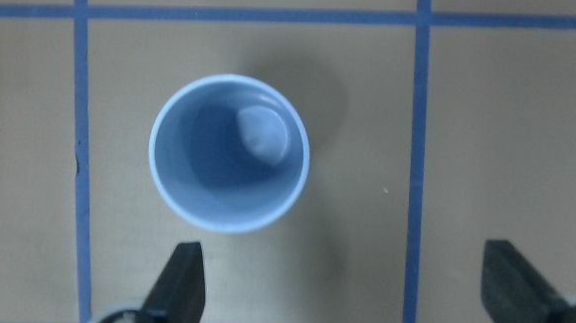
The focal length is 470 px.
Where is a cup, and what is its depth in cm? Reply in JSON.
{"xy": [228, 151], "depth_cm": 33.1}
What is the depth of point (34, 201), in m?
0.34
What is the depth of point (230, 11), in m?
0.32
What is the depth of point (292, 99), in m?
0.33
